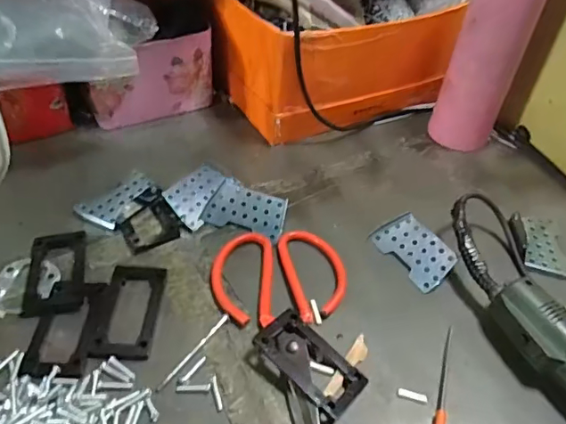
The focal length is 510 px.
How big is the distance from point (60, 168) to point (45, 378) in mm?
229

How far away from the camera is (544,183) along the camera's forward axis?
528 mm

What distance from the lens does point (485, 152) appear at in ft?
1.854

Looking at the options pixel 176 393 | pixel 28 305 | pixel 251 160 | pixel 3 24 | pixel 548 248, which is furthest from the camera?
pixel 251 160

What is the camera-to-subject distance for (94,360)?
0.349 metres

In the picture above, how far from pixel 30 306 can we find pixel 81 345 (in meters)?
0.055

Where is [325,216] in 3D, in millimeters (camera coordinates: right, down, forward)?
(40, 4, 476)

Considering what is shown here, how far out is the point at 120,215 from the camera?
450mm

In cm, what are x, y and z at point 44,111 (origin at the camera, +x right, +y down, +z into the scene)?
(-23.6, -9.9, 50.8)

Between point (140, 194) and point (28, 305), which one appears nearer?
point (28, 305)

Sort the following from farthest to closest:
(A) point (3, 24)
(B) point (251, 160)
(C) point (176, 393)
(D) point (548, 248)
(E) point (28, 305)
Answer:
(B) point (251, 160) > (D) point (548, 248) > (A) point (3, 24) > (E) point (28, 305) > (C) point (176, 393)

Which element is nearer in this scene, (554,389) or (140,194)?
(554,389)

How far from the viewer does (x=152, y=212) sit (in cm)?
45.9

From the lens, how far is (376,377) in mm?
360

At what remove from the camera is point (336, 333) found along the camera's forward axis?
0.384 meters

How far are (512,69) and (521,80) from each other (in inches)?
2.02

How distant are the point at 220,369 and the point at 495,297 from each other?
0.696 ft

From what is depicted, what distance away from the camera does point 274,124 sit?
531mm

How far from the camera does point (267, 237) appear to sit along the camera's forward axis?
44.4cm

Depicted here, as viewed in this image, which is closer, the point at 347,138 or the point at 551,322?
the point at 551,322

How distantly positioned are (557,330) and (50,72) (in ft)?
1.461

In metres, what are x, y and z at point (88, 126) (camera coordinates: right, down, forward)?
(-0.208, -0.092, 0.549)

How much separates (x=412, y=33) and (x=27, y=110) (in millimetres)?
400
